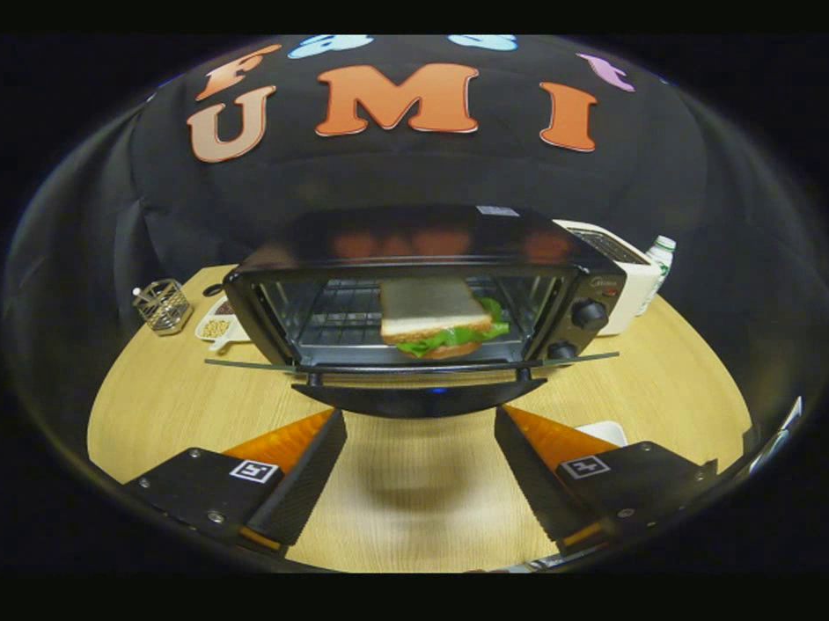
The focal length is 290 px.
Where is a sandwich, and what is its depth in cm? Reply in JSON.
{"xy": [436, 320], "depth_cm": 27.7}
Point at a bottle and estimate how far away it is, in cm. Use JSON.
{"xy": [660, 252], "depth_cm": 34.8}
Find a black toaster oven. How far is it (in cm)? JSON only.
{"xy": [327, 301], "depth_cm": 40.5}
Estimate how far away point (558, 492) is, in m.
0.068
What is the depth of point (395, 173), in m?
0.537
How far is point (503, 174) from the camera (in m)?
0.530
